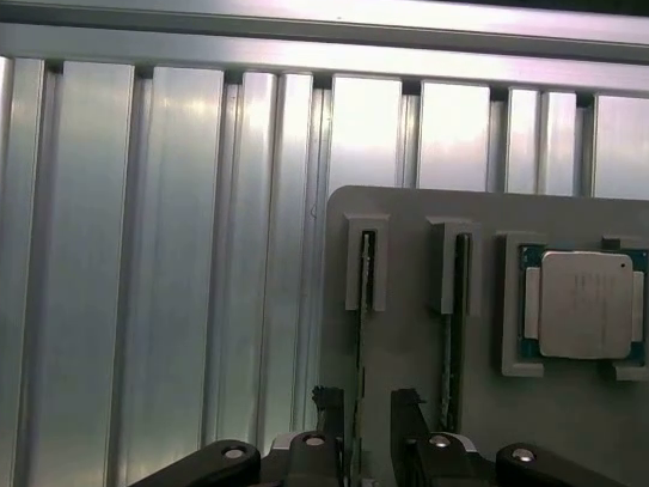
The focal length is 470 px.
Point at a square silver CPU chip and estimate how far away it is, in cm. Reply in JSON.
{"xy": [583, 305], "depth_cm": 18.8}
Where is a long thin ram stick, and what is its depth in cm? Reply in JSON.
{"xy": [366, 274], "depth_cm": 17.7}
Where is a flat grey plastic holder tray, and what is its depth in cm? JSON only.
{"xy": [561, 437], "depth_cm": 19.9}
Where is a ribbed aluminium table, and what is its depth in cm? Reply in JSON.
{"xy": [141, 293], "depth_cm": 20.4}
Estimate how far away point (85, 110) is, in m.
0.205
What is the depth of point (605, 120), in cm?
21.2
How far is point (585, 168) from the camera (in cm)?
21.4
